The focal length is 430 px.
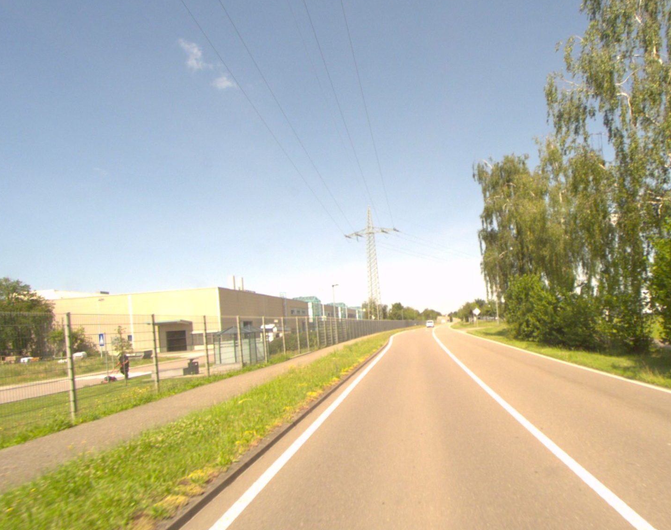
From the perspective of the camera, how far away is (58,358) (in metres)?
8.42

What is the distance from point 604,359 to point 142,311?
252ft

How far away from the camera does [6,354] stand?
7582 millimetres

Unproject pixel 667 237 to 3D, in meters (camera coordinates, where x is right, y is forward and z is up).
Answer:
(10.39, 11.90, 0.96)

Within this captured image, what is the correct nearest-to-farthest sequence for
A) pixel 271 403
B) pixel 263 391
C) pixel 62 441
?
1. pixel 62 441
2. pixel 271 403
3. pixel 263 391

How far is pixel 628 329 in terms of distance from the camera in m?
13.4

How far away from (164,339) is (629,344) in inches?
582

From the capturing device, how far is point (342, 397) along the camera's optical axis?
948 centimetres

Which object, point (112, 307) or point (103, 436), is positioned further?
point (112, 307)

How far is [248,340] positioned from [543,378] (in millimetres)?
10747

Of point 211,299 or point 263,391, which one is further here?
point 211,299

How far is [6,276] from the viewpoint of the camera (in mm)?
76905

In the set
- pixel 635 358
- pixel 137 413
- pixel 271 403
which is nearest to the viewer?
pixel 271 403

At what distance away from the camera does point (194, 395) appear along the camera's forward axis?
36.6 feet

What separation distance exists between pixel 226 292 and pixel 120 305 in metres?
17.5

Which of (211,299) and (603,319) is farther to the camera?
(211,299)

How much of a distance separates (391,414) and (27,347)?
615 centimetres

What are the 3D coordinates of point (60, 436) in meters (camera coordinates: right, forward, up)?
(-4.39, 7.56, -2.86)

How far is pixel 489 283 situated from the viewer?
3186 cm

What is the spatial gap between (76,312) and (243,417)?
84174 mm

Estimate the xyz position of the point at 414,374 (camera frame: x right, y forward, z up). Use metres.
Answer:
(2.51, 12.58, -3.35)

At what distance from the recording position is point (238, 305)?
269 ft

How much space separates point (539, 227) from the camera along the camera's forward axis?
23.9 meters
